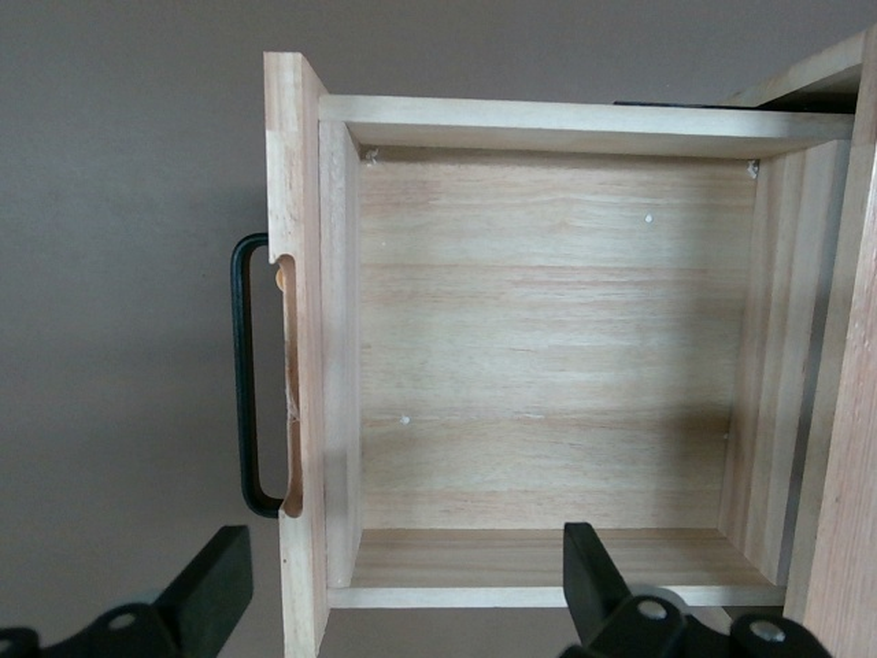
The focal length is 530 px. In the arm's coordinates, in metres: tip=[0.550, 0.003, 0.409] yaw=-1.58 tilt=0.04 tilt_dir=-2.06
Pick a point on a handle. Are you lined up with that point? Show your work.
Handle: pixel (266, 506)
Spot straight below the gripper: (412, 360)
Gap right in the image ≈ -0.088 m
Gap up in the image ≈ -0.076 m
Image right, in the arm's axes = (cos(yaw), sin(yaw)) = (cos(-1.58), sin(-1.58)) = (-0.009, -1.000)
Image up, in the arm's axes = (-sin(yaw), cos(yaw)) = (1.000, -0.009)
Move = gap right × image right + gap up × image up = -0.088 × (-0.009, -1.000) + (-0.076) × (1.000, -0.009) = (-0.075, 0.089) m
Target = tip + move = (0.550, 0.003) + (-0.075, 0.089) = (0.475, 0.092) m
Distance to move = √((-0.075)² + 0.089²) = 0.116 m
Lined up (within 0.02 m)? 0.116 ≥ 0.02, so no
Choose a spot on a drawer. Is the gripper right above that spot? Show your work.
Drawer: pixel (555, 307)
Spot straight below the gripper: (412, 360)
Gap right in the image ≈ 0.097 m
Gap up in the image ≈ 0.035 m
Image right, in the arm's axes = (cos(yaw), sin(yaw)) = (cos(-1.58), sin(-1.58)) = (-0.009, -1.000)
Image up, in the arm's axes = (-sin(yaw), cos(yaw)) = (1.000, -0.009)
Move = gap right × image right + gap up × image up = 0.097 × (-0.009, -1.000) + 0.035 × (1.000, -0.009) = (0.034, -0.097) m
Target = tip + move = (0.550, 0.003) + (0.034, -0.097) = (0.584, -0.094) m
Distance to move = √(0.034² + (-0.097)²) = 0.103 m
Lined up (within 0.02 m)? 0.103 ≥ 0.02, so no
